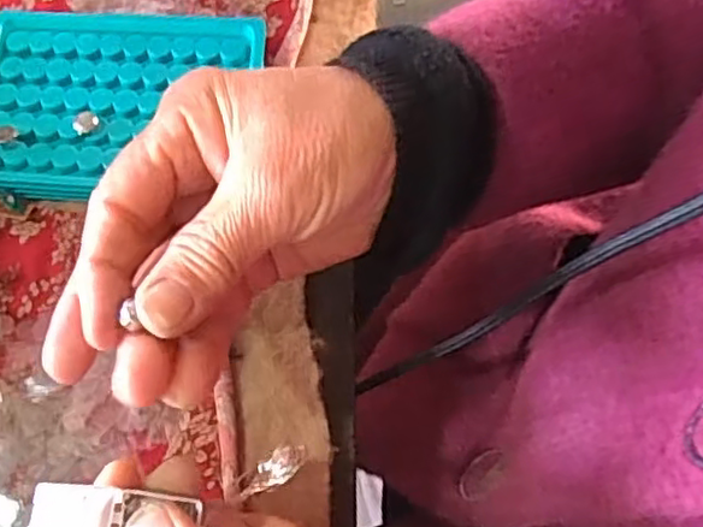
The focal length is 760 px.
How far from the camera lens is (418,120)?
0.25 m

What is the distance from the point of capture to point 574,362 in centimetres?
32.2

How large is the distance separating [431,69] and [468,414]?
0.640 feet

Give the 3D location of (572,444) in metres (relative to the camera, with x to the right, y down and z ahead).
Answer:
(0.080, 0.069, 0.306)

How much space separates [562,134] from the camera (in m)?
0.29

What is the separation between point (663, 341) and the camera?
0.954ft

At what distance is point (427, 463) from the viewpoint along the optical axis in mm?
375

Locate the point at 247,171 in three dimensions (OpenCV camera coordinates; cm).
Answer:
(-3.4, -2.8, 23.7)

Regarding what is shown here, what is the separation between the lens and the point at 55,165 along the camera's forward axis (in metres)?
0.33

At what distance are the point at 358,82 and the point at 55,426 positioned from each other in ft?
0.58

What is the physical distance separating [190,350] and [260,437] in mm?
79

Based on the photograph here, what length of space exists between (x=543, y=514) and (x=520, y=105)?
149mm

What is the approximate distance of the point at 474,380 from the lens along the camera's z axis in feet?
1.32

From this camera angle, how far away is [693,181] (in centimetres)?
29.0

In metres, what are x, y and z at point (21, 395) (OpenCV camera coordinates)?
(-0.137, 0.055, 0.295)

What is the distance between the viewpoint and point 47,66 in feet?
1.13

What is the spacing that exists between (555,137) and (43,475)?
230 millimetres
